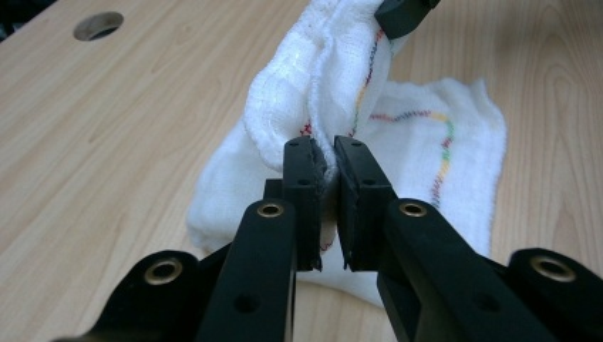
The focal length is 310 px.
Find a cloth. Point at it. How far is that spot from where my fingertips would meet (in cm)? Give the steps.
Where the fingertips would meet: at (315, 157), depth ≈ 10.8 cm
Cloth: at (323, 96), depth ≈ 10.7 cm
Ahead = object depth - fingertip depth = 10.7 - 10.8 = -0.1 cm
Right of the fingertips ≈ 0.3 cm
Down from the fingertips ≈ -2.1 cm
Total distance = √(ahead² + right² + down²) = √((-0.1)² + 0.3² + (-2.1)²) = 2.1 cm
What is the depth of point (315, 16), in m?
0.126
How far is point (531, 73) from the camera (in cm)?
21.6
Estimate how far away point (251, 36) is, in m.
0.269
